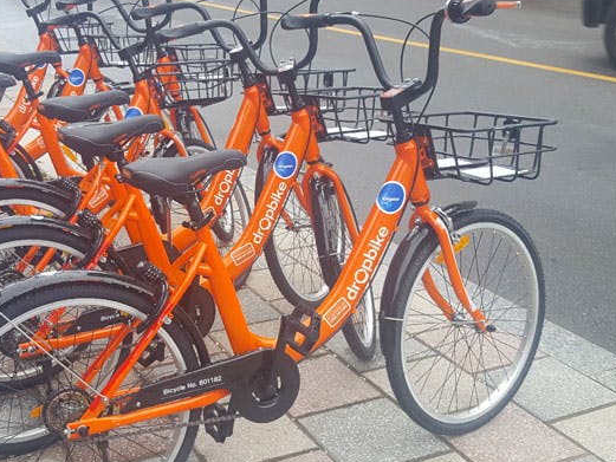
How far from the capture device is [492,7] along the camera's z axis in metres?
2.63

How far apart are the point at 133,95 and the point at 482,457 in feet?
7.78

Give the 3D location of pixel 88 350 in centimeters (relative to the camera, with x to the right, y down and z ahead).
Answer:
(-66, 36, 260)

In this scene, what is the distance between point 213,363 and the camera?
101 inches

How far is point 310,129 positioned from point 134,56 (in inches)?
54.0

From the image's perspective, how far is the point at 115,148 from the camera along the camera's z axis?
253 centimetres

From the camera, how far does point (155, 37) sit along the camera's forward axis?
417 centimetres

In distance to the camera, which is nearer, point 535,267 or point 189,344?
point 189,344

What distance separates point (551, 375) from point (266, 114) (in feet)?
4.93

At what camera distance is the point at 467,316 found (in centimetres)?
315

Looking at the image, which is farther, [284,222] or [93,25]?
[93,25]

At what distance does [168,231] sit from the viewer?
2974 millimetres

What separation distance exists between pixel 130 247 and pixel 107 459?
672 mm

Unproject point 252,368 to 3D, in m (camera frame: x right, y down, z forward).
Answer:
(-0.17, 0.41, 2.65)

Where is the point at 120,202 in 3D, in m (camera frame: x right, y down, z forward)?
(-0.58, -0.09, 2.73)

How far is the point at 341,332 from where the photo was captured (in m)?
3.78

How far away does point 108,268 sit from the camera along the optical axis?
2.69 metres

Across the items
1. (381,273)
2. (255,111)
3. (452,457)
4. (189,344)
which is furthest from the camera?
(381,273)

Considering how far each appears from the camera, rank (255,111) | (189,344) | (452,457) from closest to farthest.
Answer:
1. (189,344)
2. (452,457)
3. (255,111)

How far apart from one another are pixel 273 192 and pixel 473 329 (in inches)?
33.7

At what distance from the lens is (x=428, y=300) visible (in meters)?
3.33

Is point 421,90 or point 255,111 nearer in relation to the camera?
point 421,90

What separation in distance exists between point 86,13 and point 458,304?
266 centimetres
